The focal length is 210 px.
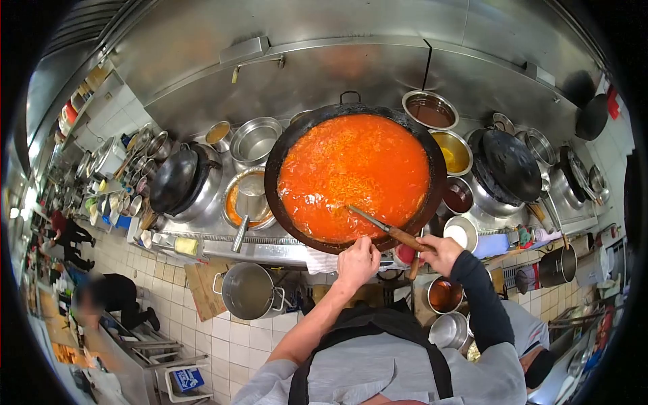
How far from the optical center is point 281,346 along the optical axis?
1.255 ft

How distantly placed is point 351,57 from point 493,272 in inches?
78.99

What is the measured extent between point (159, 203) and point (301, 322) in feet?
3.590

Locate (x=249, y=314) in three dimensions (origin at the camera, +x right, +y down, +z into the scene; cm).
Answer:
(-39.5, 59.8, 94.1)

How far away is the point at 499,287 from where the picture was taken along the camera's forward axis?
119.9 cm

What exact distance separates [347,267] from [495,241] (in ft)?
2.519

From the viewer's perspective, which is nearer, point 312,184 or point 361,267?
point 361,267

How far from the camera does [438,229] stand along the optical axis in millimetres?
834

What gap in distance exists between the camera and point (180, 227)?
1.056 m

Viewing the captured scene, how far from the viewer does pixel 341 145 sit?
0.837 metres

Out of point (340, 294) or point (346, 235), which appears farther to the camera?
point (346, 235)

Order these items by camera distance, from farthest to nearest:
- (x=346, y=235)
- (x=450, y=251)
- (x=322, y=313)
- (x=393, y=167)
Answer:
1. (x=393, y=167)
2. (x=346, y=235)
3. (x=322, y=313)
4. (x=450, y=251)

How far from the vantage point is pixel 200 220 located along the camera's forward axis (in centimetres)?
107.6

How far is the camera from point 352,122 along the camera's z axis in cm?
88.5

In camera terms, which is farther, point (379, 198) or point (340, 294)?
point (379, 198)

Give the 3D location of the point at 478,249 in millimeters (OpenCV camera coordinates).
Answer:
(711, 216, 740)

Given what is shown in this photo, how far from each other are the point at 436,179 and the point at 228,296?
3.765 feet

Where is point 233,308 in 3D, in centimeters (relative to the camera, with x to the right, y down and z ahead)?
(-49.0, 58.0, 94.7)

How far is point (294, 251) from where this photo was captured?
0.841 meters

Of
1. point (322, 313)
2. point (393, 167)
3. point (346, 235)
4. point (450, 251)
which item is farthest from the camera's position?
point (393, 167)

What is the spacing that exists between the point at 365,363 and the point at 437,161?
27.82 inches

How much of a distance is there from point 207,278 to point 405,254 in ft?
5.531

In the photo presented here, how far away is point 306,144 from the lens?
0.860 m
